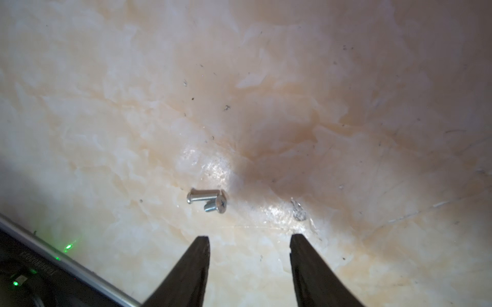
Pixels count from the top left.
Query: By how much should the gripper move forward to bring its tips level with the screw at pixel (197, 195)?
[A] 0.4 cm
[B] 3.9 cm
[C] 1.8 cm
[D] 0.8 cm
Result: B
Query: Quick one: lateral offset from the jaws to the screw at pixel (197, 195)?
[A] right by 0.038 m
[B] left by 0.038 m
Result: B
